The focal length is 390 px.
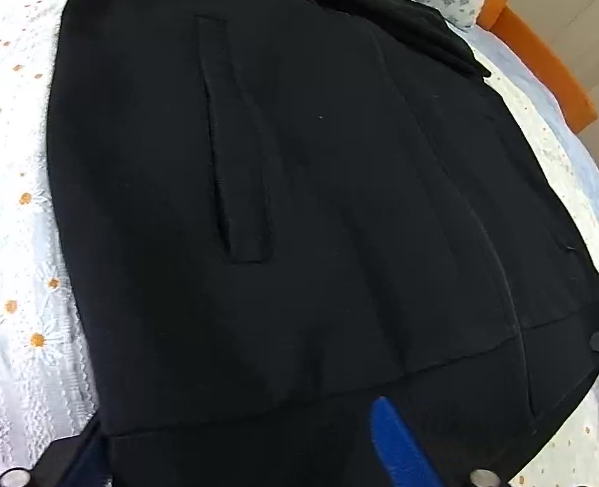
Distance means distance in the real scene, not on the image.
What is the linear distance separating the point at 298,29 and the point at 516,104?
0.467 metres

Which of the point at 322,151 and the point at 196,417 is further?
the point at 322,151

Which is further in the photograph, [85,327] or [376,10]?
[376,10]

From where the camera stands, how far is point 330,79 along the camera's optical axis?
223 millimetres

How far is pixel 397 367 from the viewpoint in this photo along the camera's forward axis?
15.1 centimetres

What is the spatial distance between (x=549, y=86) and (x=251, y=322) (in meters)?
1.212

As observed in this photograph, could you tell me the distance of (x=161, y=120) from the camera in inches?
6.05

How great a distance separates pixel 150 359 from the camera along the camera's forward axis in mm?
103

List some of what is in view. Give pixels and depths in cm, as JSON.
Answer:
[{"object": "black jacket", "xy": [306, 216], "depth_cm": 16.1}]

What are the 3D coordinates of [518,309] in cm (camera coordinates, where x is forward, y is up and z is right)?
(21.5, -3.5, 13.8)

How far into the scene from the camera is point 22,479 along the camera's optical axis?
0.053 meters

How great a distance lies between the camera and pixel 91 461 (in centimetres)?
7.2

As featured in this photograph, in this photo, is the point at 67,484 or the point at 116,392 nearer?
the point at 67,484

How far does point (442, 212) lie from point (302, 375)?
13.2 centimetres

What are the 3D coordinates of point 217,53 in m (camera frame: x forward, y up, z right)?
(0.187, 0.102, -0.040)

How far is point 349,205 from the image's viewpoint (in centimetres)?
17.5

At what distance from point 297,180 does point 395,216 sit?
5.4 cm

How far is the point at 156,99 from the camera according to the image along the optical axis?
0.158 metres
